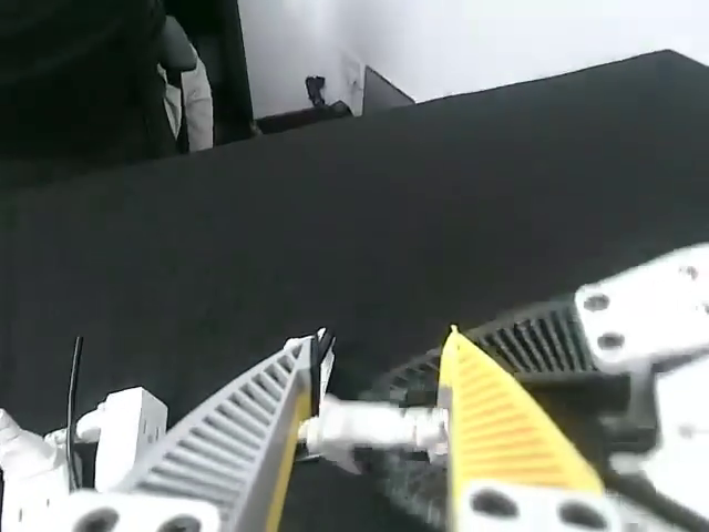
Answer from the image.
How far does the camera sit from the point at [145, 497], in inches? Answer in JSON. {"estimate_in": 3}
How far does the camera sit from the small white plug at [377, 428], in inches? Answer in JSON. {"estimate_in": 5}
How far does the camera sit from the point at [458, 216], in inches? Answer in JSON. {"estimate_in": 16}
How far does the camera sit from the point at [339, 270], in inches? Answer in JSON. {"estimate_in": 14}
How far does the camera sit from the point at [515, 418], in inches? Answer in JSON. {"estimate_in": 4}
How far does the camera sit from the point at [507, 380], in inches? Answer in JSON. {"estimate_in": 4}
